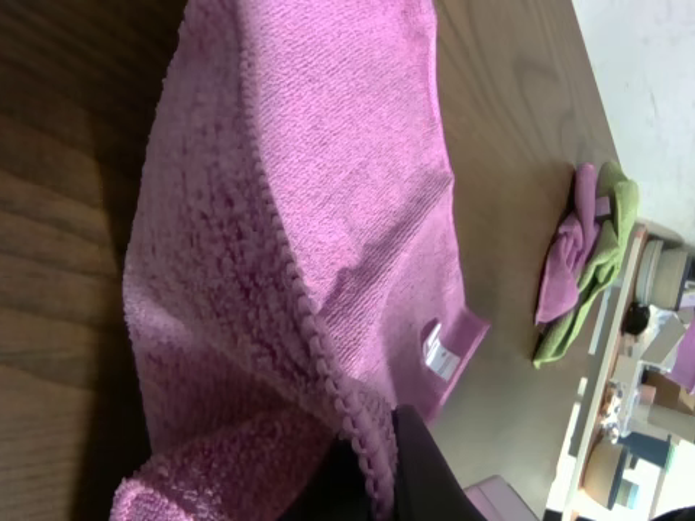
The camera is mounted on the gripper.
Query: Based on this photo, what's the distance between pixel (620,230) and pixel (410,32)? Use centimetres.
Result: Roughly 40.3 cm
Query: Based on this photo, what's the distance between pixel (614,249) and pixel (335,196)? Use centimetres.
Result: Roughly 42.5 cm
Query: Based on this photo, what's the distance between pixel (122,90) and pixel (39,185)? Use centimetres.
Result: Roughly 3.5 cm
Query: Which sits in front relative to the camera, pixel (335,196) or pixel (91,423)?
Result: Pixel (91,423)
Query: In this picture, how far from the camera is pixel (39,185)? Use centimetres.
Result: Roughly 13.0 cm
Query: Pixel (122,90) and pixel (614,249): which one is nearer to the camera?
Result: Pixel (122,90)
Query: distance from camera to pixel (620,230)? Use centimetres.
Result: Roughly 50.9 cm
